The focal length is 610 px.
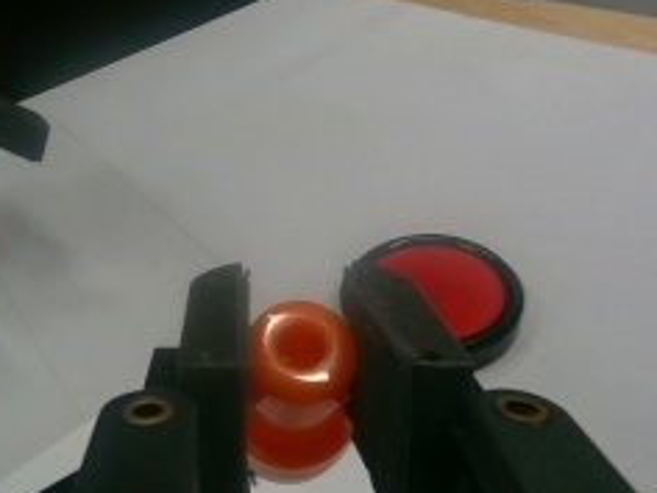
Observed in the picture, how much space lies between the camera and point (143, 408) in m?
0.07

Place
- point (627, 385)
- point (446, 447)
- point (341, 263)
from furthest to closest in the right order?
point (341, 263), point (627, 385), point (446, 447)

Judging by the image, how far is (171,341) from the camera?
252 millimetres

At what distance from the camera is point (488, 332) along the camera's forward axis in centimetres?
22.4

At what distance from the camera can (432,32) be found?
472 mm

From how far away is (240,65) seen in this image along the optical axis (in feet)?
1.54

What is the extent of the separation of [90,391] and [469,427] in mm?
200

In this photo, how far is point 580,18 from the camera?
1.639 feet

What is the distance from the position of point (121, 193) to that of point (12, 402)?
15.0 cm

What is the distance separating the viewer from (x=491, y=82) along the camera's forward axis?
402 millimetres

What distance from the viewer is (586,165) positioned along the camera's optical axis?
12.61 inches

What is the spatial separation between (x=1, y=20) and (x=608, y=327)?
631mm

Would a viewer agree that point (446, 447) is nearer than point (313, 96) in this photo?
Yes

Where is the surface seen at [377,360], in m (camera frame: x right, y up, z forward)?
(0.006, -0.016, 0.084)

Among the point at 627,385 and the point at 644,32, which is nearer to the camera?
the point at 627,385

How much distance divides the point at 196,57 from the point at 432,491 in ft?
1.54

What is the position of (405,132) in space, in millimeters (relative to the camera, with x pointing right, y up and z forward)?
(43, 66, 366)

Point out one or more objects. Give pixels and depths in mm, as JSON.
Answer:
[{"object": "disc", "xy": [449, 288], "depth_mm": 245}]
